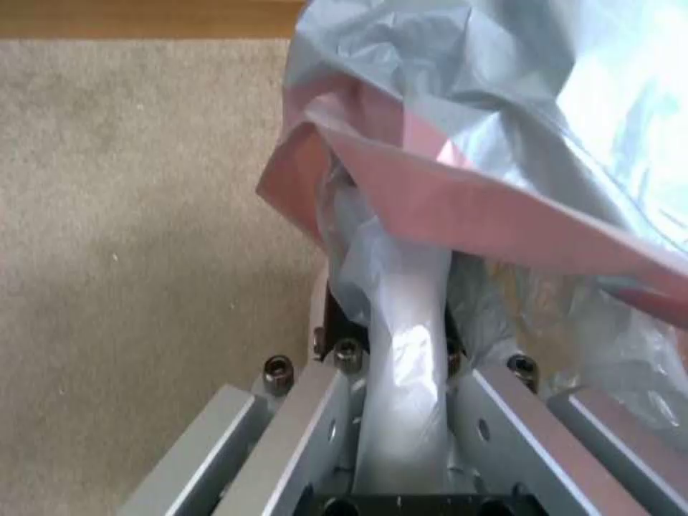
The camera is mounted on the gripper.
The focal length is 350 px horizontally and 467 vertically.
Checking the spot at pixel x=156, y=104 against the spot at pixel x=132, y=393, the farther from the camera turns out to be the spot at pixel x=156, y=104.
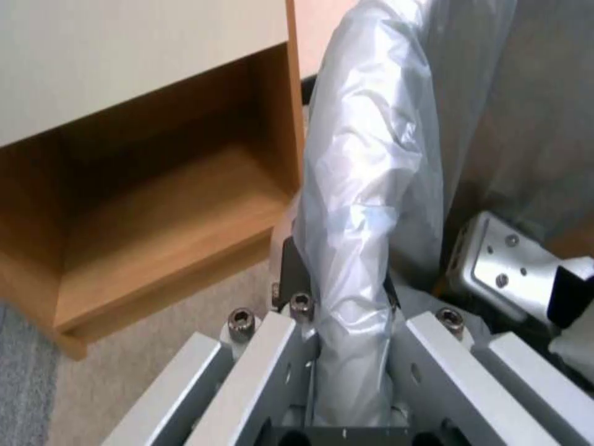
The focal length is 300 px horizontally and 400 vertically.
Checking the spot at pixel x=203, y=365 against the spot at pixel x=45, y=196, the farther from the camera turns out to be the spot at pixel x=45, y=196.
